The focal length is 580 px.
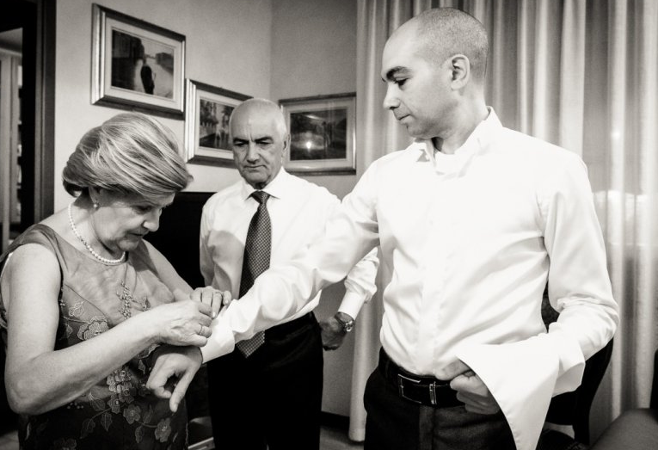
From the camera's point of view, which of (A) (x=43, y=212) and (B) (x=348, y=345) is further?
(B) (x=348, y=345)

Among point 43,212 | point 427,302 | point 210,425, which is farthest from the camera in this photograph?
point 210,425

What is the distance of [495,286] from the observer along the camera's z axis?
4.69 ft

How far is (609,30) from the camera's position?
2892mm

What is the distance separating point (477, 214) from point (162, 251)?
169 centimetres

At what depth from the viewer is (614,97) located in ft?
9.43

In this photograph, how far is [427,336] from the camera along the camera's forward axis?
4.82ft

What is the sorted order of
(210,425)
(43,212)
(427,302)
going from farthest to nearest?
(210,425) → (43,212) → (427,302)

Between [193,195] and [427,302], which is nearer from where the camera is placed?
[427,302]

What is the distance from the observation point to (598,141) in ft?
9.76

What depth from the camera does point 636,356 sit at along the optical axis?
111 inches

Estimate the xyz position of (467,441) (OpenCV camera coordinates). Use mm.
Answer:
(342, 535, 1419)

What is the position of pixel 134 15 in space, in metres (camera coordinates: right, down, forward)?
(-1.03, -1.11, 3.08)

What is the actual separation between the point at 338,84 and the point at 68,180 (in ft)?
8.69

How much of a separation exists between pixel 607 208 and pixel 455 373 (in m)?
2.15

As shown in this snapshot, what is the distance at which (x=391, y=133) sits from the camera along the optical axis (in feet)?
11.3

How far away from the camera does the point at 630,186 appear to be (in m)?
2.88

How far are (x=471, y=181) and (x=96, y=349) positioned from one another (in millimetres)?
987

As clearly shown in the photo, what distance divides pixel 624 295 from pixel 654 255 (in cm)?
25

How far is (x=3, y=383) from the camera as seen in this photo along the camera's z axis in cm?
354

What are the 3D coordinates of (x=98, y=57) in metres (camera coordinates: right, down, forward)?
(-1.13, -0.82, 2.85)

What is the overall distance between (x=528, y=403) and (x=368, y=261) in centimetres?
163
